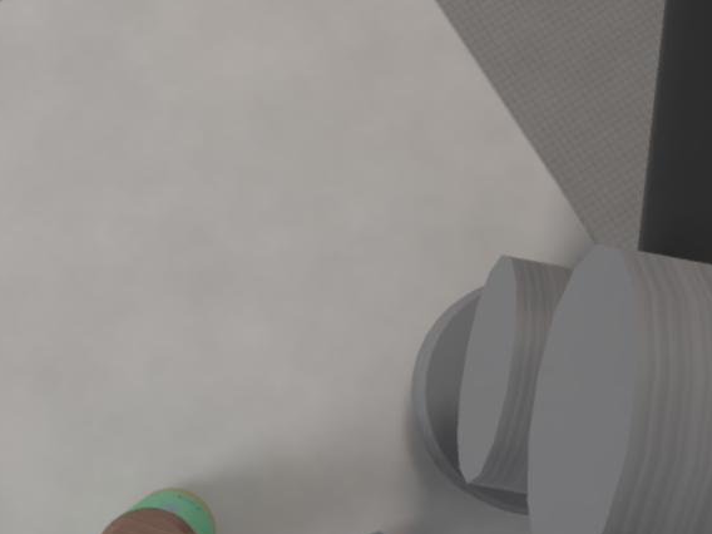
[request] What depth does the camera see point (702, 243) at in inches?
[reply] 14.0
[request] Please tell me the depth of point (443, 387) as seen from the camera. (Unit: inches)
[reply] 24.0
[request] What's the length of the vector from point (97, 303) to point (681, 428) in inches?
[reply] 16.9
